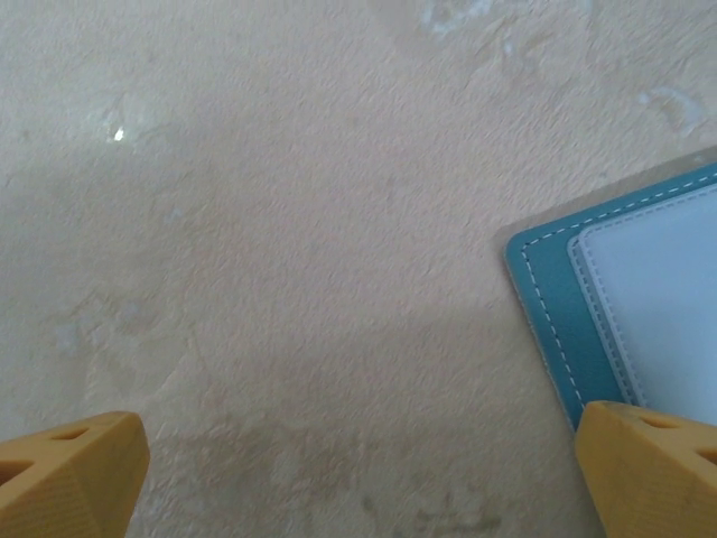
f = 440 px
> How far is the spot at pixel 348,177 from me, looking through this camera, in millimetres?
111 millimetres
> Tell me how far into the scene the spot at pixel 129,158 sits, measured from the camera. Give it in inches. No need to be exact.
5 inches
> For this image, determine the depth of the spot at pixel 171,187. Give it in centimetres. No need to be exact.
12 centimetres
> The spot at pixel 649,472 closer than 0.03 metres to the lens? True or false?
false
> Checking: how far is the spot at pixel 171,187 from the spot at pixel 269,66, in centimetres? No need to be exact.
4 centimetres
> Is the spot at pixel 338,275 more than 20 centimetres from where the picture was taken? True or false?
false
